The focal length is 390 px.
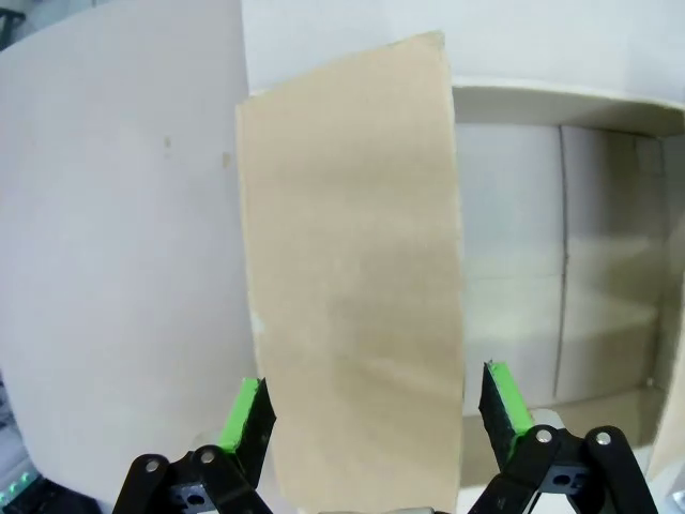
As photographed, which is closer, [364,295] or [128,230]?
[364,295]

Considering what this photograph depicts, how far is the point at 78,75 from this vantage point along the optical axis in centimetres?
30.0

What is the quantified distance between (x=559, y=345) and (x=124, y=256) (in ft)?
1.32

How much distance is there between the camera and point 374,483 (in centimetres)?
17.2

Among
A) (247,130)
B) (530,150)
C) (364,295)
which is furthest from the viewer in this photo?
(530,150)

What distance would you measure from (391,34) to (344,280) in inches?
5.33

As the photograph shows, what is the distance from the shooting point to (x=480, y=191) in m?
0.29

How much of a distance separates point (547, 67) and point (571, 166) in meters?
0.12

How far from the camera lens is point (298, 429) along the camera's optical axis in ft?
0.66

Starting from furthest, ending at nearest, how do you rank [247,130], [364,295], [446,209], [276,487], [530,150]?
[276,487] > [530,150] > [247,130] > [364,295] > [446,209]

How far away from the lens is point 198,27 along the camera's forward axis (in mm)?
289

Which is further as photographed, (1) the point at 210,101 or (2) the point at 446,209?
(1) the point at 210,101

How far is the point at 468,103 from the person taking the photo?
8.94 inches

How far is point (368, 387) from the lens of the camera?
164 millimetres

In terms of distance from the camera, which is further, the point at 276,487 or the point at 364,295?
the point at 276,487

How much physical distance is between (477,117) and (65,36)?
0.43 metres

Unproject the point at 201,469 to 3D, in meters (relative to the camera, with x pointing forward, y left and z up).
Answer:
(0.087, 0.037, -0.054)

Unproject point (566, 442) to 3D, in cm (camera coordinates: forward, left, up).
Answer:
(9.1, -6.5, -5.2)

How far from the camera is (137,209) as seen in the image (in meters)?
0.32

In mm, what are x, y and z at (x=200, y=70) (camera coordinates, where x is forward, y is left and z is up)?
(295, 124, 167)

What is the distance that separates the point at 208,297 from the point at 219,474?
0.826 ft

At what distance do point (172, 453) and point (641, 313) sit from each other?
495mm

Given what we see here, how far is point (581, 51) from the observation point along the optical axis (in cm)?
18.7
